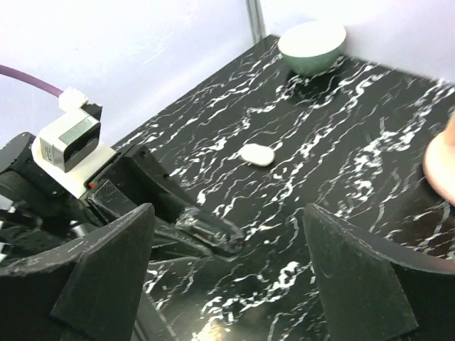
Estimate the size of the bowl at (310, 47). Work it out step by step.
True size: about 15.0 cm
Edge pixels: (284, 60), (345, 32)
Size in the image = sqrt((345 - 284)^2 + (60 - 32)^2) = 67 px
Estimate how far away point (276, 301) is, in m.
0.396
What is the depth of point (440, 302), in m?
0.053
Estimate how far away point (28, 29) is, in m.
0.529
